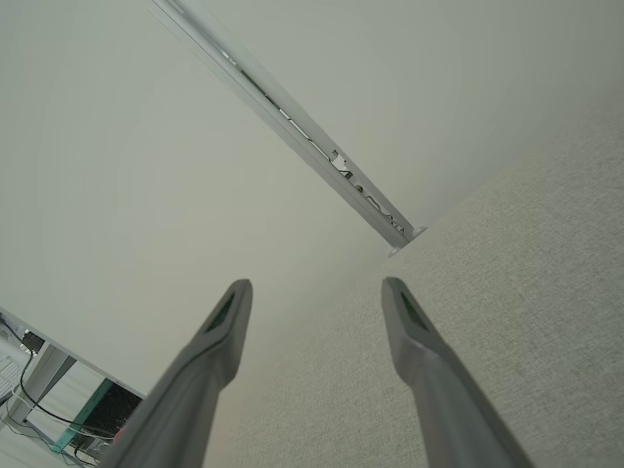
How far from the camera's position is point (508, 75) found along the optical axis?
1.872 feet

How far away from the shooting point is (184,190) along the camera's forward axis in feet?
2.371

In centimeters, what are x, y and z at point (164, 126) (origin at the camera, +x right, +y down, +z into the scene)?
(-30.6, -22.4, 66.0)

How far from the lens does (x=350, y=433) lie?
0.268 m

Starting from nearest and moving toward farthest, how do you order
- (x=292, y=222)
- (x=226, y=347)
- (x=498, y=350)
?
(x=226, y=347) < (x=498, y=350) < (x=292, y=222)

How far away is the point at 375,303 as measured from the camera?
15.28 inches

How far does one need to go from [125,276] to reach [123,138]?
37.1cm

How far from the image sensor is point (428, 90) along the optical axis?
601 millimetres

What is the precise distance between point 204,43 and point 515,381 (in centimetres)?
61.7

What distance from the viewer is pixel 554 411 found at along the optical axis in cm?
17.0

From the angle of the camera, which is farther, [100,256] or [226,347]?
[100,256]

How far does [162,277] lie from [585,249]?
33.74 inches

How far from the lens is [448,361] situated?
73 mm

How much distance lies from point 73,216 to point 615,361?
0.953m

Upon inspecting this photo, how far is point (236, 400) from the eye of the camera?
1.712 feet

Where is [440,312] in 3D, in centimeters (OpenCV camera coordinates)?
(11.6, 7.1, 28.9)

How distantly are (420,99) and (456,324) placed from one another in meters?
0.488

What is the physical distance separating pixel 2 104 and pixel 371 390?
2.891 feet

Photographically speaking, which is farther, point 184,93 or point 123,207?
point 123,207

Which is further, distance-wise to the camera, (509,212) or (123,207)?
(123,207)

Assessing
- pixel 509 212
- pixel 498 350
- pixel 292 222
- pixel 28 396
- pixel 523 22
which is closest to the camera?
pixel 498 350

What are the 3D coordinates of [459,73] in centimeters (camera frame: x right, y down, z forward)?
(27.2, -29.5, 58.1)

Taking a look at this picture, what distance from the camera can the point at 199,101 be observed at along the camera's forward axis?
0.639m
